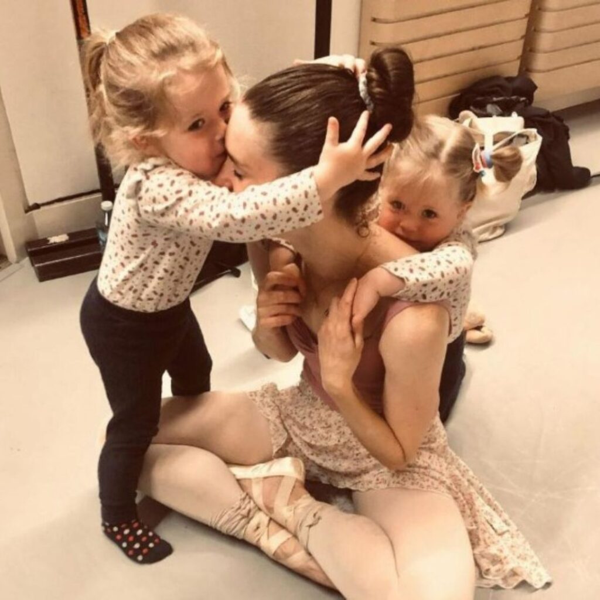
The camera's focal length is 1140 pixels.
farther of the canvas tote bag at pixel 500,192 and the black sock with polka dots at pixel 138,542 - The canvas tote bag.
